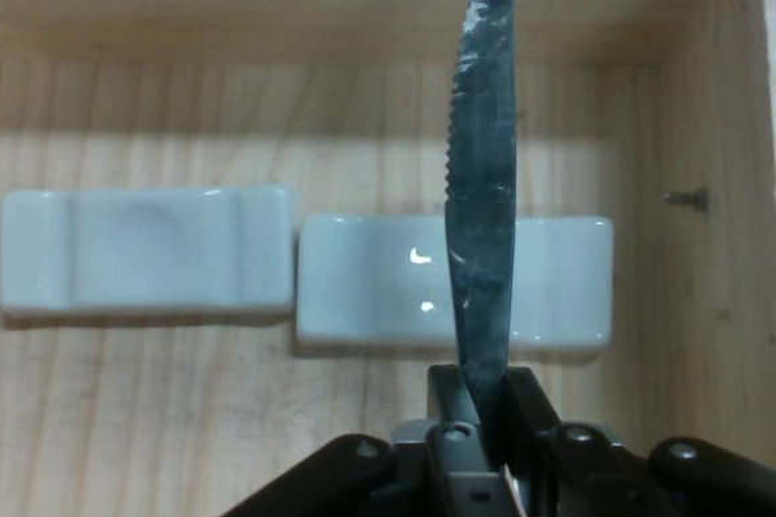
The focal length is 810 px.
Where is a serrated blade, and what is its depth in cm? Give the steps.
Position in the image: (482, 187)
Edges: (446, 177), (515, 178)
Size in pixels = sqrt((515 - 446)**2 + (178 - 177)**2) = 69 px
True size ~ 1.4 cm
Depth = focal length * true size / size in pixels = 810 * 1.4 / 69 = 16.4 cm
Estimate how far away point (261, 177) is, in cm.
30.9
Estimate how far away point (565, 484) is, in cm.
12.5
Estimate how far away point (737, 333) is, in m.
0.221
